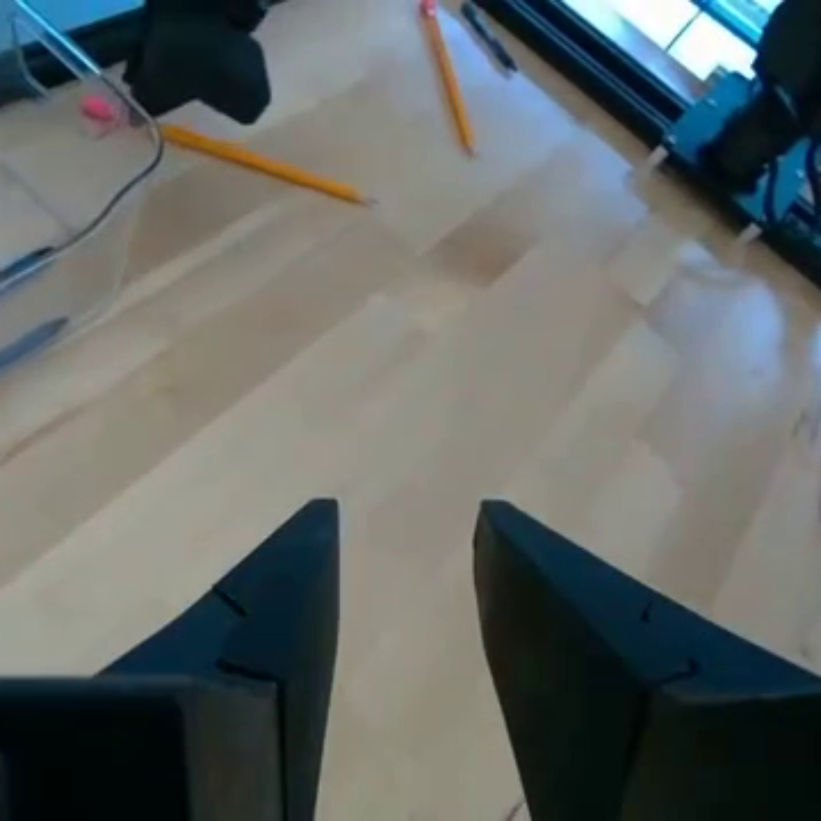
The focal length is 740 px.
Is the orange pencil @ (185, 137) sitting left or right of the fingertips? Left.
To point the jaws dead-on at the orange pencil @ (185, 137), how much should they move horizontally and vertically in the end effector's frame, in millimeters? Left by 112 mm, up by 63 mm.
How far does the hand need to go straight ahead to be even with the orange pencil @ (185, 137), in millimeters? Roughly 425 mm.
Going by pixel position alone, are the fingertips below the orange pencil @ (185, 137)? Yes.
